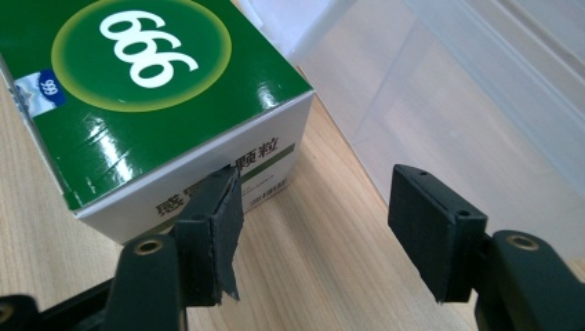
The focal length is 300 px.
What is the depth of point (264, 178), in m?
0.114
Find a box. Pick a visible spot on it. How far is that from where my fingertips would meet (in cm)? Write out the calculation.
Where the fingertips would meet: at (315, 182), depth: about 11.2 cm
Box: at (162, 97), depth: about 9.1 cm
Forward = object depth - fingertip depth = 9.1 - 11.2 = -2.1 cm
Right of the fingertips: about -4.8 cm
Down from the fingertips: about -2.7 cm
Total distance = sqrt(forward^2 + right^2 + down^2) = sqrt((-2.1)^2 + (-4.8)^2 + (-2.7)^2) = 5.9 cm
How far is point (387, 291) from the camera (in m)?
0.144
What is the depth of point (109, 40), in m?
0.099
